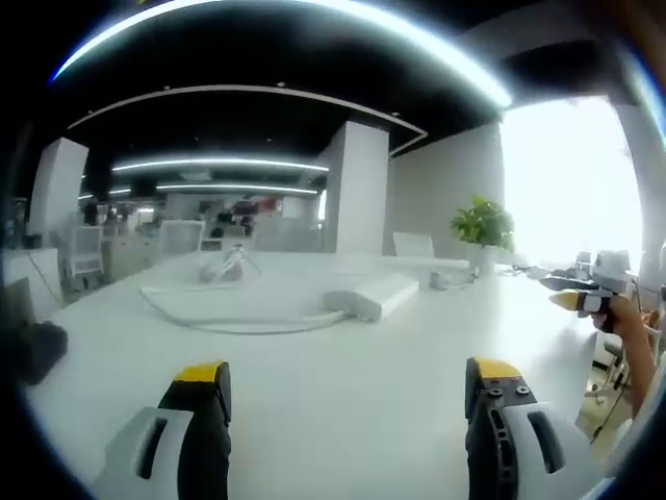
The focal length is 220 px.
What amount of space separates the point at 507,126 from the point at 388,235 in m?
2.370

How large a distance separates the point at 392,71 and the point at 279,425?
8.985 ft

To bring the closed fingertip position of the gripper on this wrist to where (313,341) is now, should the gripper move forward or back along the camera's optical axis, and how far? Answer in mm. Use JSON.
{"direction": "forward", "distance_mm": 78}

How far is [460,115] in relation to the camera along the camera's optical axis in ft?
6.862

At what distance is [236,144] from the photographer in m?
3.313

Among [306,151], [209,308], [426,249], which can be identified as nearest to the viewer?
[209,308]

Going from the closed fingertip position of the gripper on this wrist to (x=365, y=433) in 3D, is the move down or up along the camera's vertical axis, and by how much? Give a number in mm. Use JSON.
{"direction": "down", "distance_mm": 43}

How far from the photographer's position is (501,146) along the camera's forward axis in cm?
171.9

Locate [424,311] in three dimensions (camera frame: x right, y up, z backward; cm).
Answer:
(12.5, -8.4, -30.8)

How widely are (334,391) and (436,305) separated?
0.879ft

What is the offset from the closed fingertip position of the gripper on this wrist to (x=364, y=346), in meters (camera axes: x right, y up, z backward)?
(0.025, -0.036, -0.073)

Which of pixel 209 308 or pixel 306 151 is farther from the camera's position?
pixel 306 151

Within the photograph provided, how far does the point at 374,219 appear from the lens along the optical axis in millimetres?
3052

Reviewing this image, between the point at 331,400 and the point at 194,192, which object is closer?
the point at 331,400

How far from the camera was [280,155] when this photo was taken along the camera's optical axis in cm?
371.7

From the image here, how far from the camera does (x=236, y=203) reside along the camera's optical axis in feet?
12.573

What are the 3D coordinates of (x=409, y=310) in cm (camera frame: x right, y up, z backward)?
(10.2, -8.1, -31.1)

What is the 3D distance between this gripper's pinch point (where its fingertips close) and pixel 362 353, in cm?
7.3

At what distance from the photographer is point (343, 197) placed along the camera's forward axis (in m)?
2.920

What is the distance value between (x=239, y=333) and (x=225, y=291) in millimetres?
187

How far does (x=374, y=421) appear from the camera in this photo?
98 mm

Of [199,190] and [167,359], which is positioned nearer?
[167,359]

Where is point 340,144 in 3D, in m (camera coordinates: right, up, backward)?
(-0.001, 1.647, -2.966)

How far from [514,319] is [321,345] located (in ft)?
0.992

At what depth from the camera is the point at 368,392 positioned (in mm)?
127

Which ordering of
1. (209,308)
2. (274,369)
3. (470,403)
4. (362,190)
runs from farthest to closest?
(362,190) > (209,308) > (274,369) > (470,403)

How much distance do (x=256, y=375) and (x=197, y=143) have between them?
4.453 m
